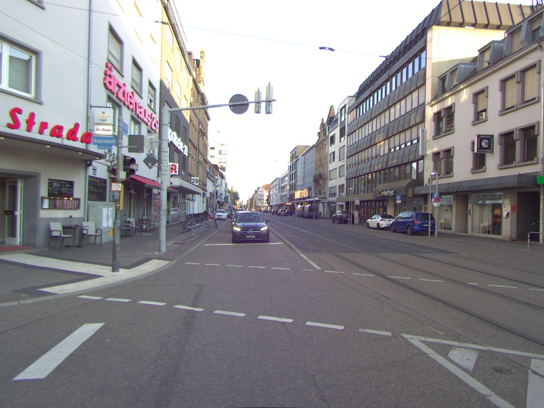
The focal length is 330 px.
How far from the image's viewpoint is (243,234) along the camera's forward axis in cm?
1533

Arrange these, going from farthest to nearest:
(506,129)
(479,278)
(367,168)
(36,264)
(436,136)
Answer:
(367,168)
(436,136)
(506,129)
(36,264)
(479,278)

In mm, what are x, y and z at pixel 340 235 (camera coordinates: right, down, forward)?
(4069, 1805, 20028)

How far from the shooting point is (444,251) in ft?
44.8

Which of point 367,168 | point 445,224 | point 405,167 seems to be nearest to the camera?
point 445,224

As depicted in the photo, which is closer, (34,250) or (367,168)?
(34,250)

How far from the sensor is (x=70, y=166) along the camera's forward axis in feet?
40.4

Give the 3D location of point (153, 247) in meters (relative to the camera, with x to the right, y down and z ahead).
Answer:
(-4.58, 1.62, 12.87)

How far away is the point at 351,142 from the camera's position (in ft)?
171

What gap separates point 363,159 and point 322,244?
3481cm

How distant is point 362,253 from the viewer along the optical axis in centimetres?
1202

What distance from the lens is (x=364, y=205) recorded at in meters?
46.4

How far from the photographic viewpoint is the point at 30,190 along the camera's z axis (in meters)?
11.1

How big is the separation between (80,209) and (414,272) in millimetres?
11981

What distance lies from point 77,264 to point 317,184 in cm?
6764

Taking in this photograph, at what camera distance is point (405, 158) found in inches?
1351

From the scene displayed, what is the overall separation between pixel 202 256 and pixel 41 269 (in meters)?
4.53

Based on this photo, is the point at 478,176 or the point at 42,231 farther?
the point at 478,176

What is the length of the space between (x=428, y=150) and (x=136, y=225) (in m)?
25.5

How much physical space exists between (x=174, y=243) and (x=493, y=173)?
21189mm

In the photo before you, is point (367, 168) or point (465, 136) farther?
point (367, 168)

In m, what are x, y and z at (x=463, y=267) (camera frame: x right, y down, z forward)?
(5.53, 1.75, 9.71)

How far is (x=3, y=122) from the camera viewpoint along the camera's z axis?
33.3 ft
